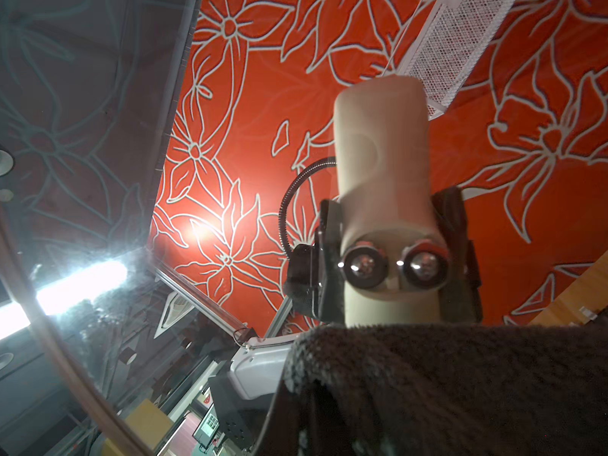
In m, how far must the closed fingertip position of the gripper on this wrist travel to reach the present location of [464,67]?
0.420

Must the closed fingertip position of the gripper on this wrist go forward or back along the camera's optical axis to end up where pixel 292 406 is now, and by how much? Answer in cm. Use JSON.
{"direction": "back", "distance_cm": 2.6}

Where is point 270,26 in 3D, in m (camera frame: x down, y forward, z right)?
(-0.418, 0.559, -0.075)

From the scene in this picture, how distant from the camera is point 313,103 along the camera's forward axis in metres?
0.573

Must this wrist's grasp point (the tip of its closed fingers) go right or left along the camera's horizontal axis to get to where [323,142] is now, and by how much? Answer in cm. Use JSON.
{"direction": "right", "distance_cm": 4.5}

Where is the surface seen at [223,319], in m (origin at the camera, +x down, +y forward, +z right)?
(0.263, 0.794, -0.249)

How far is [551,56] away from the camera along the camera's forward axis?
43.1cm

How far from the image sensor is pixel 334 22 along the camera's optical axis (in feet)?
1.701

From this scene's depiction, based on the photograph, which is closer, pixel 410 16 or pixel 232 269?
pixel 410 16

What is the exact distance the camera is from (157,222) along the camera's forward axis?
2.687 feet

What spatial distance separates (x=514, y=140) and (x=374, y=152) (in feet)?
1.762

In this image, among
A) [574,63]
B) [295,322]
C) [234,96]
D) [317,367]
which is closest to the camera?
[317,367]

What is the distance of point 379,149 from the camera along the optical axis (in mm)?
104

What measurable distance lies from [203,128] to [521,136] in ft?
2.325

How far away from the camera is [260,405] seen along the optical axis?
0.353m

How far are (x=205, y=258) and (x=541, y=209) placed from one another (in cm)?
83.1

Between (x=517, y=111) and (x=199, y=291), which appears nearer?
(x=517, y=111)

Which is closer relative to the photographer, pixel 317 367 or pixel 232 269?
pixel 317 367

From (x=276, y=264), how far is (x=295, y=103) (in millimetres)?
389

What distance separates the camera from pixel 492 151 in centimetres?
49.1

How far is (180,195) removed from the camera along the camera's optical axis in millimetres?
760

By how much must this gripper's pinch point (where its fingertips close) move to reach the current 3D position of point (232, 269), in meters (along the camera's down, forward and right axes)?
(0.066, 0.671, -0.215)

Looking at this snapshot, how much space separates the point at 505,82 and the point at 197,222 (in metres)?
0.788

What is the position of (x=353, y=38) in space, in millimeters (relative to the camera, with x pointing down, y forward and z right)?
(-363, 515, 101)

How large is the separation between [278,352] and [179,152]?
24.22 inches

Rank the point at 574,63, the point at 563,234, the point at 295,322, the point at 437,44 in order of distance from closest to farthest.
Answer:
the point at 437,44
the point at 574,63
the point at 563,234
the point at 295,322

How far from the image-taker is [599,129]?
434mm
